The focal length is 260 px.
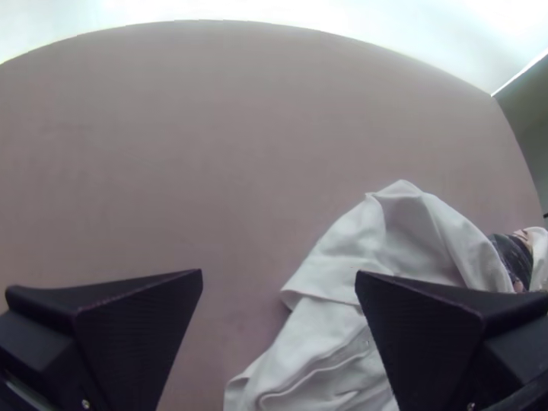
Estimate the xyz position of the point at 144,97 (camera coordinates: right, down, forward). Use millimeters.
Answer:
(-113, -95, 196)

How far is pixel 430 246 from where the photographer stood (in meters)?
0.22

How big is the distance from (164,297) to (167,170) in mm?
129

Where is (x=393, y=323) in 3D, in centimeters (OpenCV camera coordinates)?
(4.0, 3.9, 7.5)

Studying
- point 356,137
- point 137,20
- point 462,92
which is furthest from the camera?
point 462,92

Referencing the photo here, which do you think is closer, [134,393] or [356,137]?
[134,393]

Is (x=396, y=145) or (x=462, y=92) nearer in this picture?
(x=396, y=145)

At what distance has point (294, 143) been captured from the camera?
0.732ft

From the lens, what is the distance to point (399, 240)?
0.728 feet

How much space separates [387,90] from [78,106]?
352 mm

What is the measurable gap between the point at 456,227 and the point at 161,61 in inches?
13.00

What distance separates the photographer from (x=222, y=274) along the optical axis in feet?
0.56

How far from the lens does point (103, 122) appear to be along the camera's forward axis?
0.18 meters

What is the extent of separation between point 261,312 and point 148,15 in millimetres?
432

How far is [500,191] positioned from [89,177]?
0.56m

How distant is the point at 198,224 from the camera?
177 millimetres

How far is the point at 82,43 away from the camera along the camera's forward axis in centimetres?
19.4

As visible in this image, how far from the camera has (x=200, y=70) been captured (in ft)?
0.73

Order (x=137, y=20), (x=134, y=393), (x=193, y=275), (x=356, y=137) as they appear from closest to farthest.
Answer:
(x=134, y=393) → (x=193, y=275) → (x=356, y=137) → (x=137, y=20)

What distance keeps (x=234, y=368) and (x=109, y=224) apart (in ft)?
0.43

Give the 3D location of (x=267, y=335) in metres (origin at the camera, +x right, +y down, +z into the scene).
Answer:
(-0.005, 0.088, 0.164)

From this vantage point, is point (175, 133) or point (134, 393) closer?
point (134, 393)

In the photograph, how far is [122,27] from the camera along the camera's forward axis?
217 millimetres
